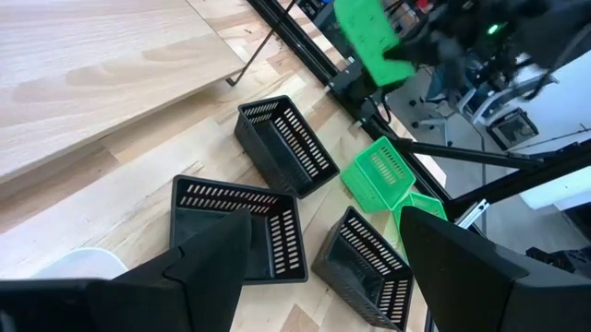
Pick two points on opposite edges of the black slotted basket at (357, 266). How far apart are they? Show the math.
Real size ≈ 15.7 cm
Opposite edges: (328, 234), (407, 310)
Size in pixels = √((407 − 328)² + (310 − 234)²) = 110 px
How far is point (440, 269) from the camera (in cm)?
8.1
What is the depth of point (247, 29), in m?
0.615
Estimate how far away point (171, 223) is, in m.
0.299
